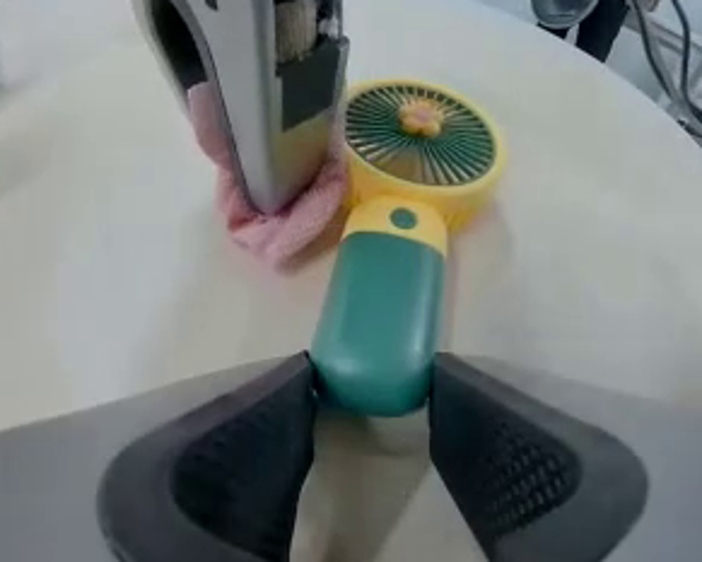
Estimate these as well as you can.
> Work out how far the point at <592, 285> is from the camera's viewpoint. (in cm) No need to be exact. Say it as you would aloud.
Fifteen centimetres.
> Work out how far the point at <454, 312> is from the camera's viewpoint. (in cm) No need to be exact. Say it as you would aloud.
Fourteen centimetres.
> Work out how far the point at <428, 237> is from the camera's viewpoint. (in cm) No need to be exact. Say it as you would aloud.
Twelve centimetres.
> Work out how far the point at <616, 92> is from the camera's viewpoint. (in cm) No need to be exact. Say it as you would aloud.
Thirty-one centimetres.
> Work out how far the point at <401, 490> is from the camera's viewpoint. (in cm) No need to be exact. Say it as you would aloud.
Ten centimetres.
